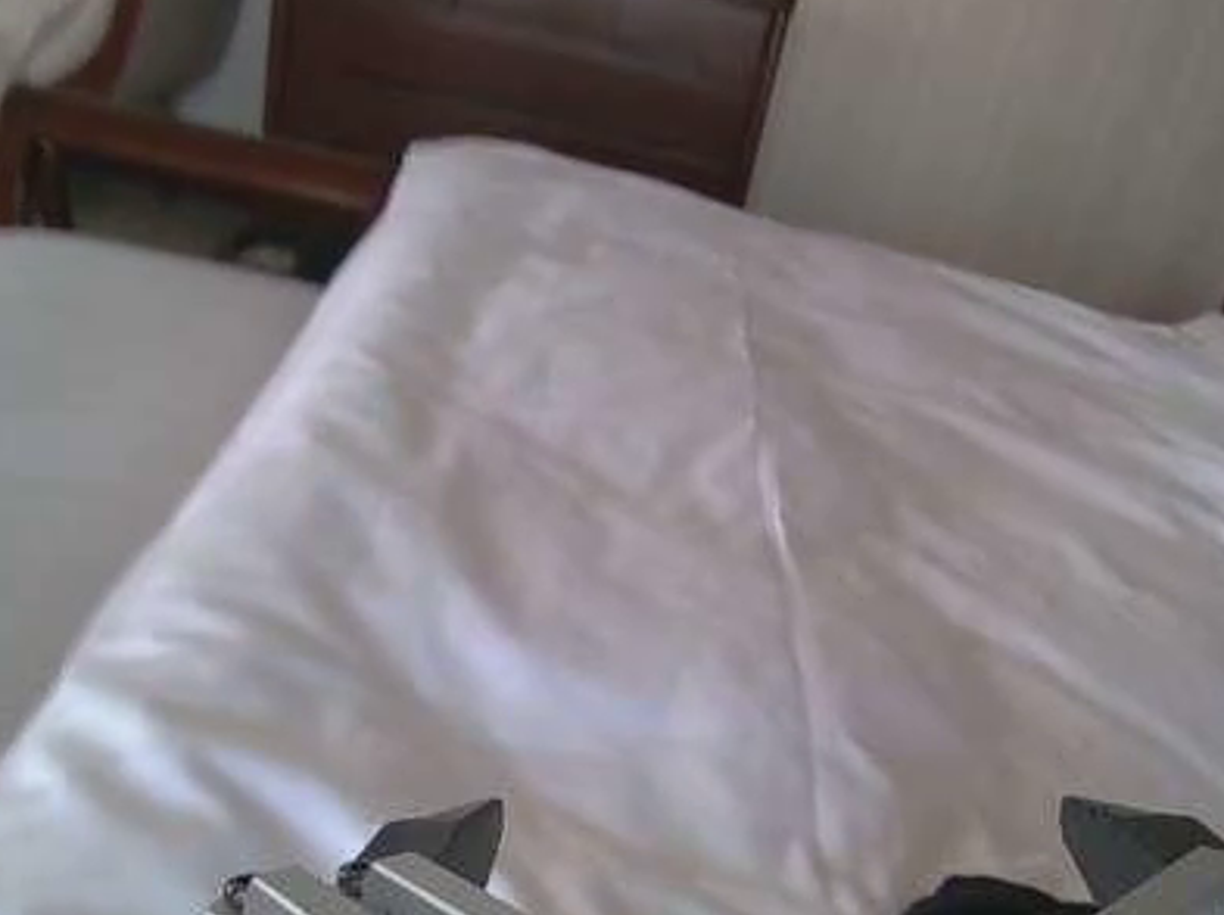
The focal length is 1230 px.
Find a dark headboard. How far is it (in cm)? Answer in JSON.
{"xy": [440, 14], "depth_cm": 275.9}
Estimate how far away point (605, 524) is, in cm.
66.7
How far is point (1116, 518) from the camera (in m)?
0.88
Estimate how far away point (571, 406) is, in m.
0.83
